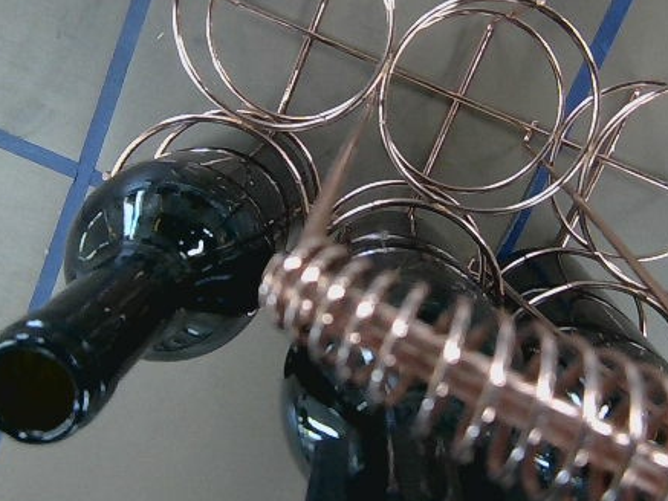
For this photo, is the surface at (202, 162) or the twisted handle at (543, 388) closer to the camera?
the twisted handle at (543, 388)
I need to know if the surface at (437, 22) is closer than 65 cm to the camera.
yes
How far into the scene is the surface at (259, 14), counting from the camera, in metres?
about 0.378 m
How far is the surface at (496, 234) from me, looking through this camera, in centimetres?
about 39.7 cm
